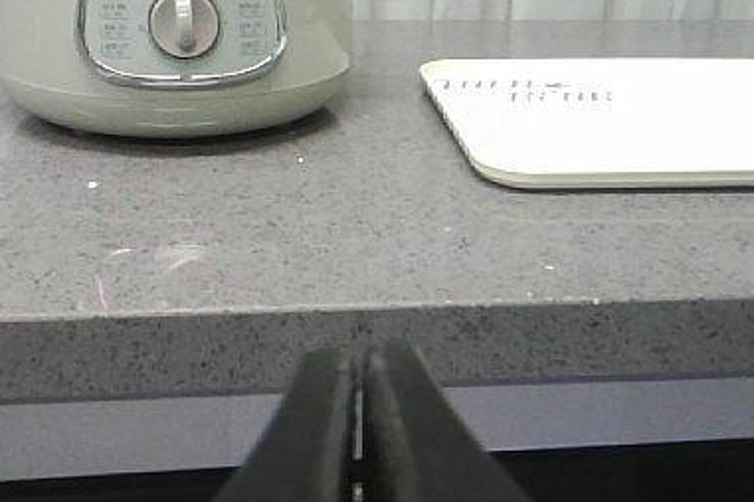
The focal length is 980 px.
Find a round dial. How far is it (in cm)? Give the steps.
Position in the image: (183, 14)
Opposite edges: (149, 23), (218, 23)
Size in pixels = 218 − 149 = 69 px
Real size ≈ 3.7 cm
Distance = focal length × real size / size in pixels = 980 × 3.7 / 69 = 52.6 cm
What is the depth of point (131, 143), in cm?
58.3
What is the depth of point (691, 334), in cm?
42.5
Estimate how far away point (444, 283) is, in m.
0.41
